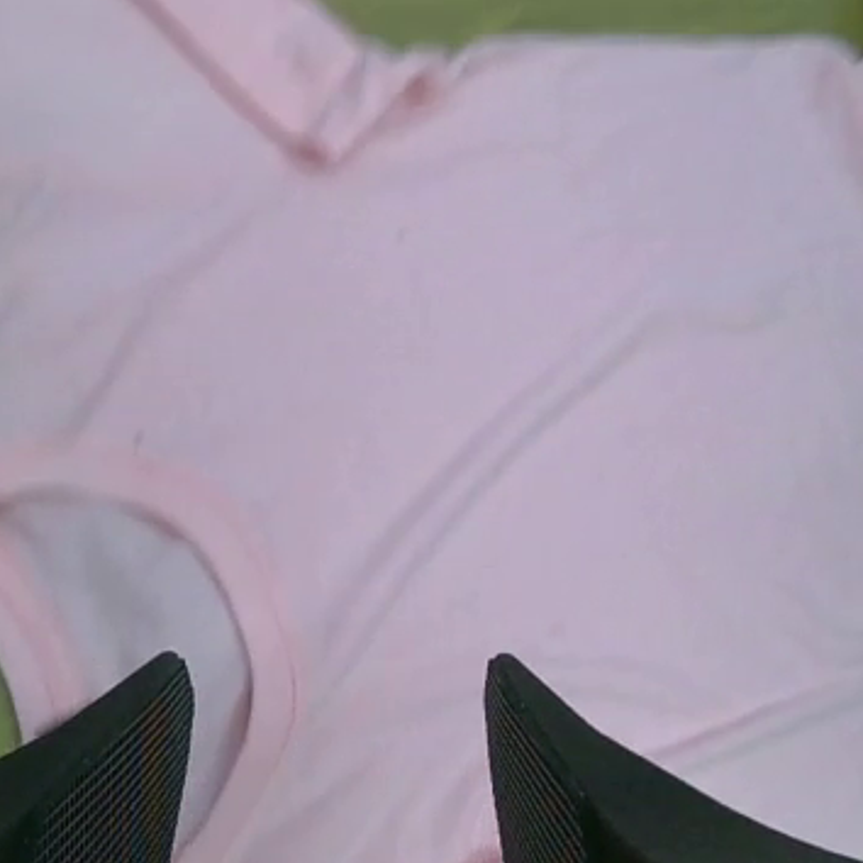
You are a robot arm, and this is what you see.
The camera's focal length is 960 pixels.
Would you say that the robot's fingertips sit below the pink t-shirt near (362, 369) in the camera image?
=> yes
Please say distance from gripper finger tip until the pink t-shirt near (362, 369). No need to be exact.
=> about 249 mm
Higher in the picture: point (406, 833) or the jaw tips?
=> the jaw tips
